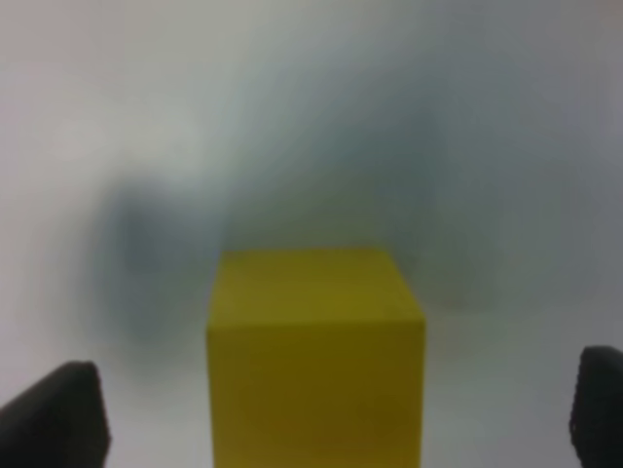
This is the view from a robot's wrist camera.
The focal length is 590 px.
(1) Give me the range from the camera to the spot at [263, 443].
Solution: 0.11 m.
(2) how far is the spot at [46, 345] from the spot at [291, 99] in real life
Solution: 0.09 m.
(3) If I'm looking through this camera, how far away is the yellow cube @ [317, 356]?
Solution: 0.11 m.
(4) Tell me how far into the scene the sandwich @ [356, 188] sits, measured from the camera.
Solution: No sandwich visible.
